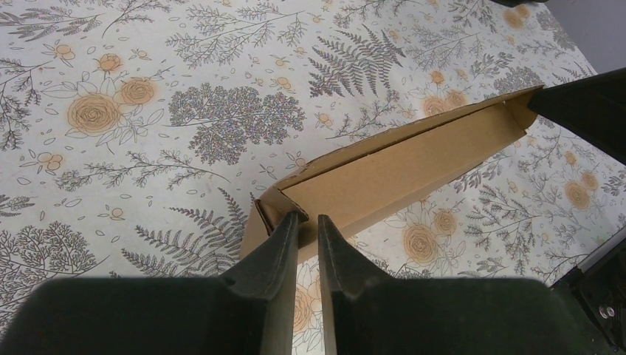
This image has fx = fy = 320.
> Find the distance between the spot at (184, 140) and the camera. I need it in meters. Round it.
It's about 0.29 m away.
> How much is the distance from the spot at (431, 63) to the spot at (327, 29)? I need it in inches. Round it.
Approximately 6 in.
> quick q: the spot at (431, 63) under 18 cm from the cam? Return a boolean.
False
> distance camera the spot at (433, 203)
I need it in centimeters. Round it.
It's 34 cm away.
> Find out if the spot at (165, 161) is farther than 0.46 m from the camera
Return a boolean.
False
